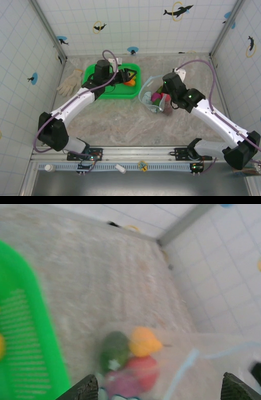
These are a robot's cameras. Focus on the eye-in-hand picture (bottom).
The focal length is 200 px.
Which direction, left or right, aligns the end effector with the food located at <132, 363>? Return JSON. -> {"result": "left"}
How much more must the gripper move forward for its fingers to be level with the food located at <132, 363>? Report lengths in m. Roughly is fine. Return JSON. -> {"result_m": 0.21}
